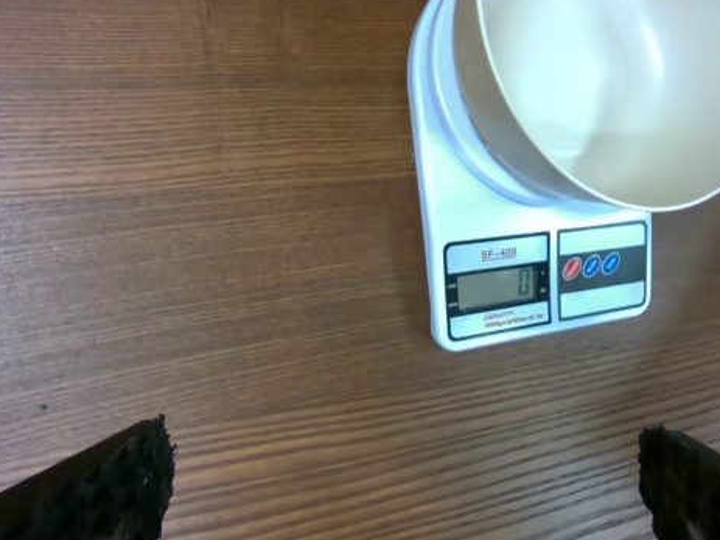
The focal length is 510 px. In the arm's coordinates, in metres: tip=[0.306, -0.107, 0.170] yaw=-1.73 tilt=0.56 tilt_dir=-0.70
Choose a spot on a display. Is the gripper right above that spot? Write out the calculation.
Display: at (498, 284)
Spot straight below the gripper: (309, 340)
Gap right in the picture ≈ 0.102 m
Gap up in the picture ≈ 0.032 m
Picture right, in the arm's axes = (cos(yaw), sin(yaw)) = (cos(-1.73), sin(-1.73)) = (-0.159, -0.987)
Picture up, in the arm's axes = (-sin(yaw), cos(yaw)) = (0.987, -0.159)
Move = gap right × picture right + gap up × picture up = 0.102 × (-0.159, -0.987) + 0.032 × (0.987, -0.159) = (0.015, -0.106) m
Goal = tip + move = (0.306, -0.107) + (0.015, -0.106) = (0.321, -0.213) m
Length of the move = √(0.015² + (-0.106)²) = 0.107 m
Lined up (within 0.02 m)? 0.107 ≥ 0.02, so no
